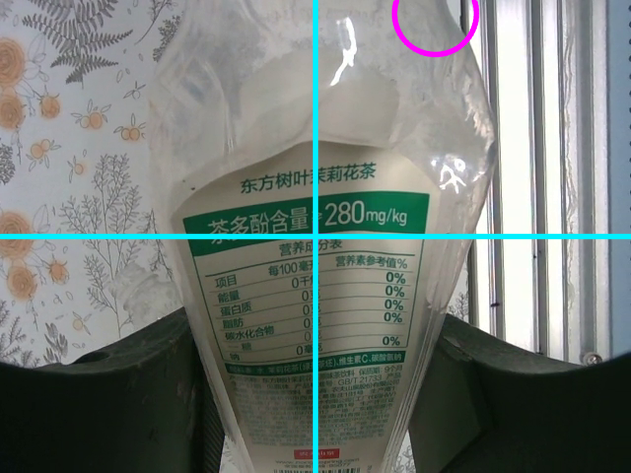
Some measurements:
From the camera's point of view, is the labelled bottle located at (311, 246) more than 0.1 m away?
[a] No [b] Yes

a

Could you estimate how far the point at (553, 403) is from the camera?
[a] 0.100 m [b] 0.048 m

b

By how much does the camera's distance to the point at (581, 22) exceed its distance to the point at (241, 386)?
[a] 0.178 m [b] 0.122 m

a

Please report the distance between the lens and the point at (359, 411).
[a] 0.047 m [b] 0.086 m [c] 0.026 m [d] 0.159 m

b

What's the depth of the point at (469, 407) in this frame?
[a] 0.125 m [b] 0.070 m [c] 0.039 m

b

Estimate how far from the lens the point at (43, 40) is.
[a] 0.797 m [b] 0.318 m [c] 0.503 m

b

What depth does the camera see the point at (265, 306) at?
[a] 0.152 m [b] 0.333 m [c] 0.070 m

c

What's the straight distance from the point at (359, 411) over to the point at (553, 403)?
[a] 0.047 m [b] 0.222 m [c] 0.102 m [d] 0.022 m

a

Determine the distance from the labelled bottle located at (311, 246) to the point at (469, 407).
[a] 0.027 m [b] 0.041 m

b

